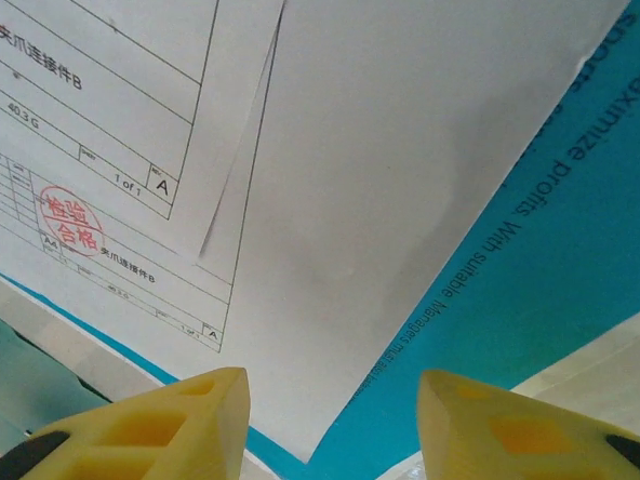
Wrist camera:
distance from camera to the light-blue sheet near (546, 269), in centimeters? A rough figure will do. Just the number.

9

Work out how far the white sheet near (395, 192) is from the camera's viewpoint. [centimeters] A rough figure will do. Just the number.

9

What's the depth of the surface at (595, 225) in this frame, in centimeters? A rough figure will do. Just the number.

8

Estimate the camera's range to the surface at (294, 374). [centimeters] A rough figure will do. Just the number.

15

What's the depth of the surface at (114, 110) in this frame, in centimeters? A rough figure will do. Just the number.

11

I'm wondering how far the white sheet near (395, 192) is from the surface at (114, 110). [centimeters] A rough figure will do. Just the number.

8

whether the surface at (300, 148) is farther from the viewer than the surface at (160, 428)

yes

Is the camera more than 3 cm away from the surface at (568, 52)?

yes

